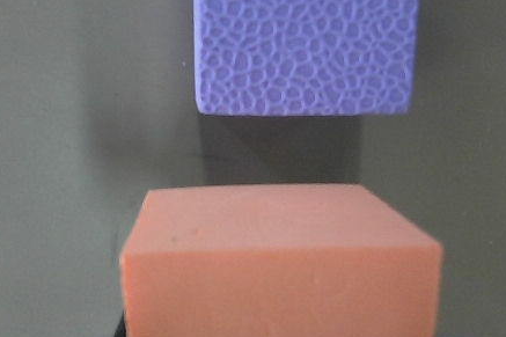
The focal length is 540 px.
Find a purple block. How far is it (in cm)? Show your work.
Position in the image: (307, 1)
Edge pixels: (193, 6), (417, 6)
Size in the image = 417 − 193 = 224 px
True size ≈ 5.9 cm
Distance = focal length × true size / size in the image = 540 × 5.9 / 224 = 14.2 cm
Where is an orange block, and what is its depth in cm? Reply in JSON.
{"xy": [278, 315], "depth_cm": 10.9}
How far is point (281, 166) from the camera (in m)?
0.217
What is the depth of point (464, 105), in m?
0.215
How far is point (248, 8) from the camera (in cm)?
14.1
